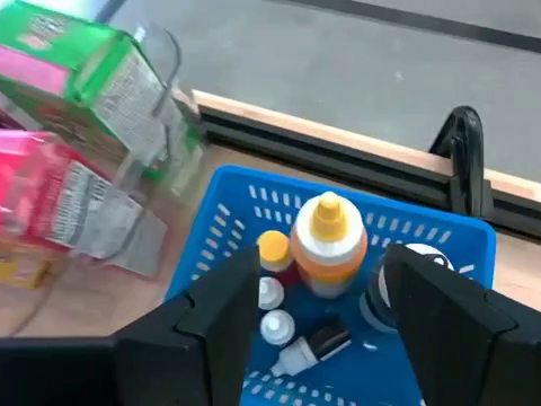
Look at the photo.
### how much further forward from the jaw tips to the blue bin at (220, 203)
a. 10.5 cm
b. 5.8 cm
a. 10.5 cm

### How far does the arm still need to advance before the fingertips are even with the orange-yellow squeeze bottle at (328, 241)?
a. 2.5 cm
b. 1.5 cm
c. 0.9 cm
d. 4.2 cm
d. 4.2 cm

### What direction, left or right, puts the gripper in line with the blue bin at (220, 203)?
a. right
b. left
b. left

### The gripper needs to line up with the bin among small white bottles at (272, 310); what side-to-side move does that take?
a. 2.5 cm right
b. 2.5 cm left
b. 2.5 cm left

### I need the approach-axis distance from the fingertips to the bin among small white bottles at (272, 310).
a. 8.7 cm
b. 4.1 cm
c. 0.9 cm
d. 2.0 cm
a. 8.7 cm

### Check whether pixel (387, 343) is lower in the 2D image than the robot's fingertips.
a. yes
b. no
a. yes

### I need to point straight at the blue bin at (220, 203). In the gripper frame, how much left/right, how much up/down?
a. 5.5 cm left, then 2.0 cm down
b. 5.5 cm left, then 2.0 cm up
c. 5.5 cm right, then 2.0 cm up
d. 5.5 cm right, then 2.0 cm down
a. 5.5 cm left, then 2.0 cm down

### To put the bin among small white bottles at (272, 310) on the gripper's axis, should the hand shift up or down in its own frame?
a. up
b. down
b. down

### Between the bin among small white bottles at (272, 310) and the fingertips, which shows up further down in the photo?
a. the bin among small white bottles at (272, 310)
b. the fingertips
a. the bin among small white bottles at (272, 310)

